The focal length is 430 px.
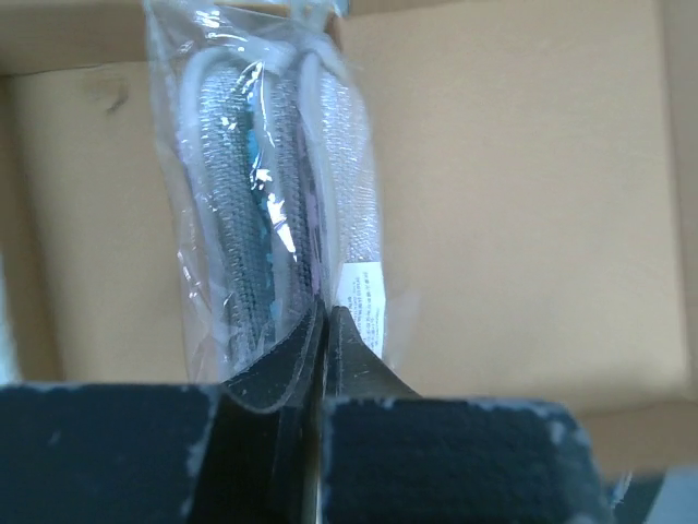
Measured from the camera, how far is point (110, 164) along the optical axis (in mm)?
259

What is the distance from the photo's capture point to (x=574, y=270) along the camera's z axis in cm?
28.0

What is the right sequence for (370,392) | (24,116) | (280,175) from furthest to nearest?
(24,116), (280,175), (370,392)

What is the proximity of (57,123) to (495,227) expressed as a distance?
27.4 centimetres

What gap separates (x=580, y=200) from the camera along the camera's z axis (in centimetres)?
27.5

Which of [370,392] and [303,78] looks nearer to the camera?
[370,392]

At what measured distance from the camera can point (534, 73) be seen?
26.5 centimetres

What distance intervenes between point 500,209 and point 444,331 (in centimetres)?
8.6

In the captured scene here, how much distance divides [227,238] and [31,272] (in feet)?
0.532

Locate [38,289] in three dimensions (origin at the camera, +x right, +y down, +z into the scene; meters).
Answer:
(-0.181, 0.015, 0.248)

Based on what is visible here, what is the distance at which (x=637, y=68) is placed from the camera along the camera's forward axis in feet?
0.881

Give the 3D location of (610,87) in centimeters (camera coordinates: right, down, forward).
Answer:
(16.7, -11.3, 26.9)

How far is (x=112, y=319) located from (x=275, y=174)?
0.558ft

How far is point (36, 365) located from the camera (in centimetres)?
24.9

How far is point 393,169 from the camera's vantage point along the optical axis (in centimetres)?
26.8

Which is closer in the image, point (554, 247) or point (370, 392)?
point (370, 392)

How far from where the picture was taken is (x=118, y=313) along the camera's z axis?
26.3 cm

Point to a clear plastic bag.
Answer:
[267,209]
